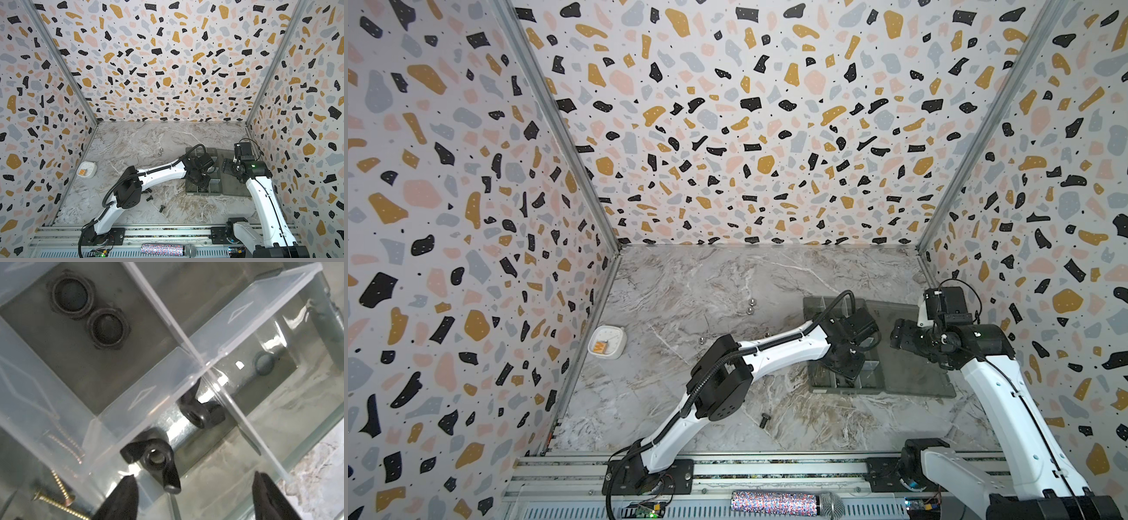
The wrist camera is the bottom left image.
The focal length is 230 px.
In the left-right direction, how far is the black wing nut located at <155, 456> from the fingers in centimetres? Left by 2.4 centimeters.
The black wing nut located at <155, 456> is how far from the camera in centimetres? 14.5 centimeters.
